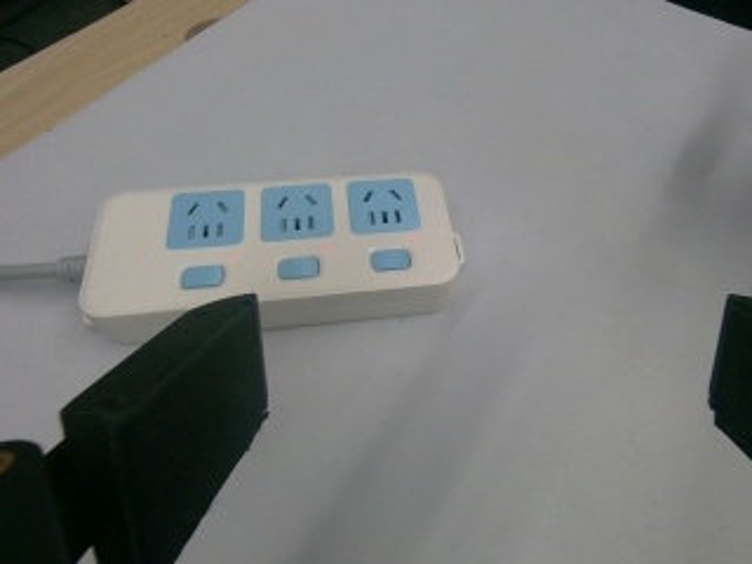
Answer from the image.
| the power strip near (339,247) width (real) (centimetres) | 7 |
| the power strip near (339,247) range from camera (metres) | 0.24 |
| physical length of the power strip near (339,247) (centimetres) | 17 |
